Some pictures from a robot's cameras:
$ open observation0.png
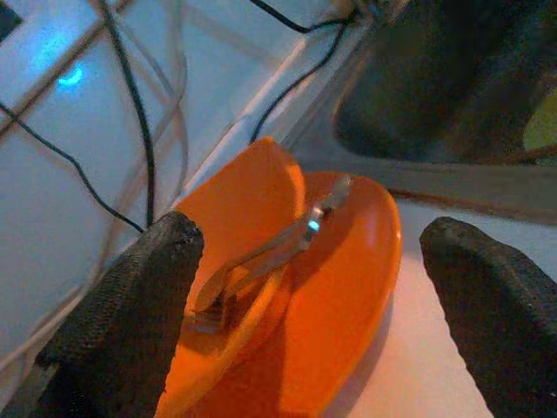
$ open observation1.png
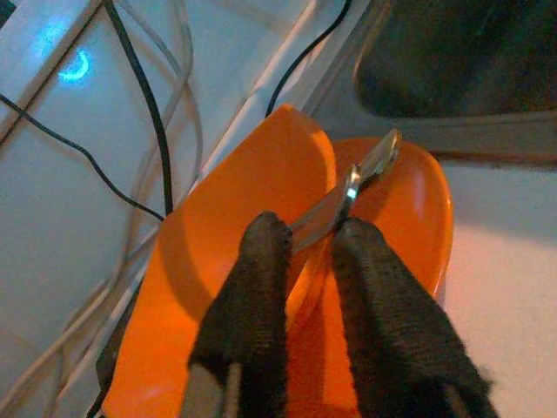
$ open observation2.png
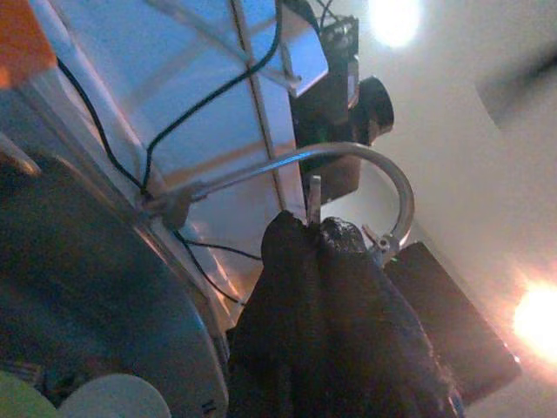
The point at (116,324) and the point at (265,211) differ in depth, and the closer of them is the point at (116,324).
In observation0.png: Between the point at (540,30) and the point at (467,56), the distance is 0.10 m.
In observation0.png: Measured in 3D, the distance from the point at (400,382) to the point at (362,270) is 0.06 m.
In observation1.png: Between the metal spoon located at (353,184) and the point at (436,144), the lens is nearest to the metal spoon located at (353,184).
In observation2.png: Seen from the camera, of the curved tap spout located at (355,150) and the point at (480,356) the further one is the point at (480,356).
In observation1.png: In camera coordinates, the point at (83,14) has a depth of 0.30 m.
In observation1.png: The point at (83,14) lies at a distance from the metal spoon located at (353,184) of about 0.32 m.
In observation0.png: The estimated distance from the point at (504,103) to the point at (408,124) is 0.13 m.
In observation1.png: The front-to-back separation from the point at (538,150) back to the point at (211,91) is 0.21 m.
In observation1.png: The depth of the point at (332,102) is 0.33 m.
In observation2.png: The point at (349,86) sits 0.61 m from the camera.
